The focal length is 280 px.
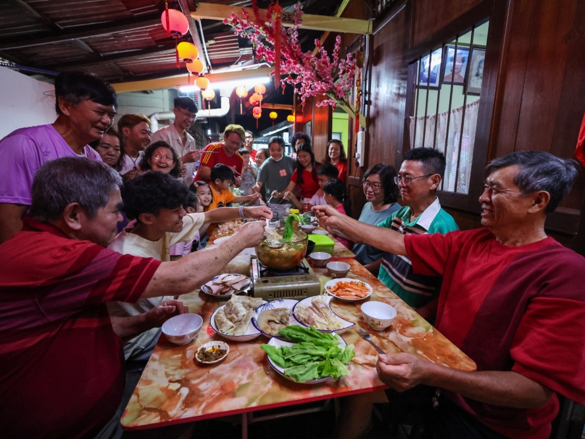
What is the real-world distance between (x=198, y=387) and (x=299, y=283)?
81cm

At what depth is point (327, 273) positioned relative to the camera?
225cm

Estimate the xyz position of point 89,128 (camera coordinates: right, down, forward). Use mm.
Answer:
(-1493, -668, 2131)

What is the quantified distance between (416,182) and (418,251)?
71cm

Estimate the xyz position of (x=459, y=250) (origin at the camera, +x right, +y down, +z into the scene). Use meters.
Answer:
(1.10, 0.20, 1.80)

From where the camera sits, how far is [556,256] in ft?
4.24

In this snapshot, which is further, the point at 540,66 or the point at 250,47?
the point at 250,47

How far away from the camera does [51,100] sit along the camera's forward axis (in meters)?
6.15

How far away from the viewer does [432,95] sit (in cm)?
366

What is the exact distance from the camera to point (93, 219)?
138 centimetres

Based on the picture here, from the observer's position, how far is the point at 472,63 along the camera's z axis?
118 inches

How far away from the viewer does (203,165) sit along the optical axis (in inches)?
206

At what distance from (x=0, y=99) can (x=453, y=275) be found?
7.14 metres

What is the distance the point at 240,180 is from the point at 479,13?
14.2 feet

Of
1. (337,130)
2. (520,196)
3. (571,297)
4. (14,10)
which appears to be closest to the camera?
(571,297)

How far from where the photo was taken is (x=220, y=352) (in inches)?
52.0

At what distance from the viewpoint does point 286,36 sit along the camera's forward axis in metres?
4.88

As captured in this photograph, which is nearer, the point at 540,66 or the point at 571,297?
the point at 571,297

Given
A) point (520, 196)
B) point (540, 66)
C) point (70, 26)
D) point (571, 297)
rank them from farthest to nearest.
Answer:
point (70, 26) → point (540, 66) → point (520, 196) → point (571, 297)

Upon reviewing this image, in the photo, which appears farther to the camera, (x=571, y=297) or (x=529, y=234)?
(x=529, y=234)

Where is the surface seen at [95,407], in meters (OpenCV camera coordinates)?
(-0.91, 0.87, 1.34)

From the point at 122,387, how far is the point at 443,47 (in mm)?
4364

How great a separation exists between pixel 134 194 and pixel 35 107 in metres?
5.77
